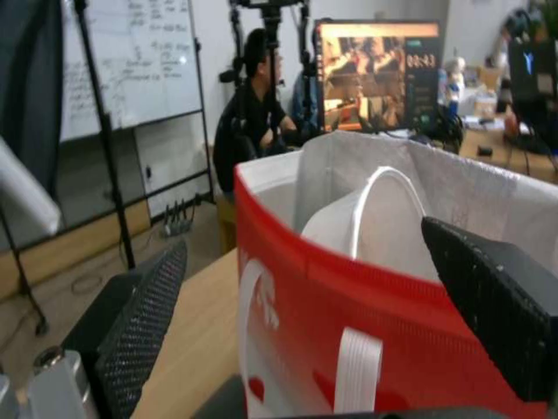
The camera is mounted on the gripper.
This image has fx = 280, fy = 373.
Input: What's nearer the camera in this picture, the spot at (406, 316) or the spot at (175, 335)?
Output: the spot at (406, 316)
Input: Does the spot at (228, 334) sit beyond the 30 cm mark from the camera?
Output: yes
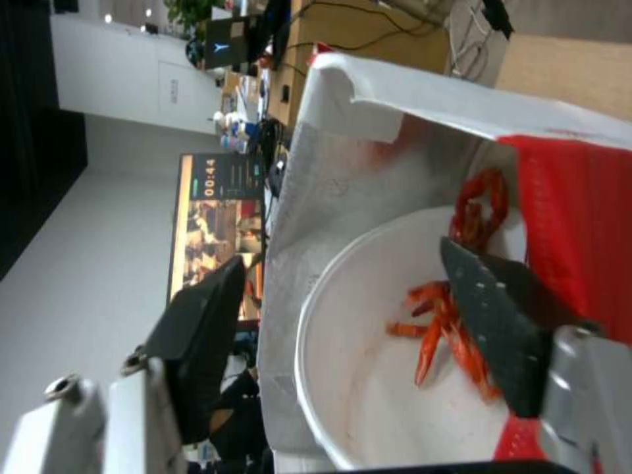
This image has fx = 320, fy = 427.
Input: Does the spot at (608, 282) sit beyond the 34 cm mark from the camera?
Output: no
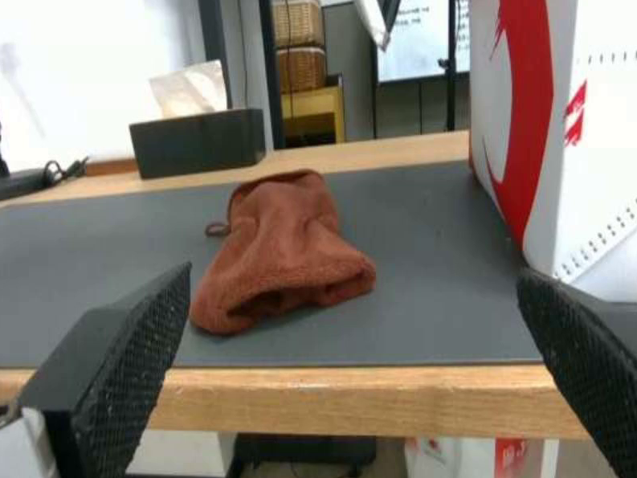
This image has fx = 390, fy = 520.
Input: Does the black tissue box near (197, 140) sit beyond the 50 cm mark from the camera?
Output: yes
